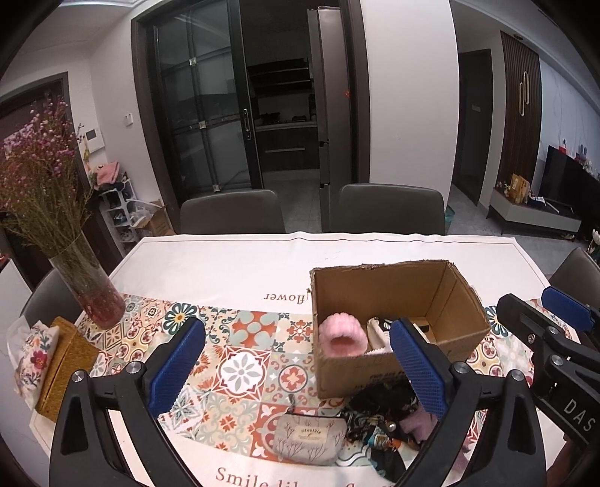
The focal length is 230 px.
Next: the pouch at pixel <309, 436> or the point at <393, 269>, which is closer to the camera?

The pouch at pixel <309, 436> is closer.

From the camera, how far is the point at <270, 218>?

Depth: 72.8 centimeters.

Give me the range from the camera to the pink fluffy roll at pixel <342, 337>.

I'd say 32.7 centimeters.

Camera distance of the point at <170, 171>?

157.1 centimeters, roughly.

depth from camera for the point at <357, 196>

Maybe 69.3 centimeters.

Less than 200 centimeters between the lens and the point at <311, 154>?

No

